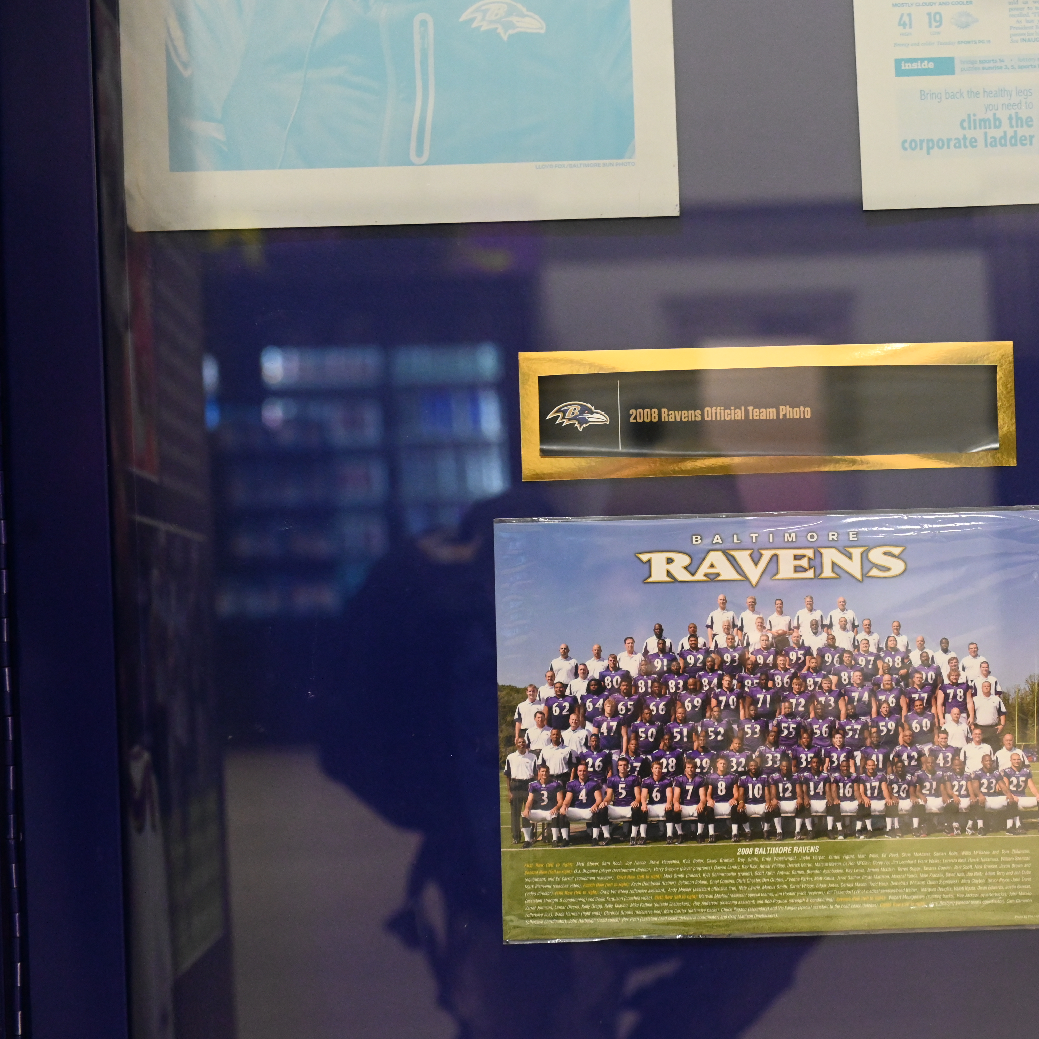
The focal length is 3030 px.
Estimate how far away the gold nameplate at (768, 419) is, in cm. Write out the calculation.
Opposite edges: (520, 416), (1013, 404)
True size ≈ 25.7 cm
Size in pixels = √((1013 − 520)² + (416 − 404)²) = 493 px
Distance = focal length × true size / size in pixels = 3030 × 25.7 / 493 = 158.0 cm
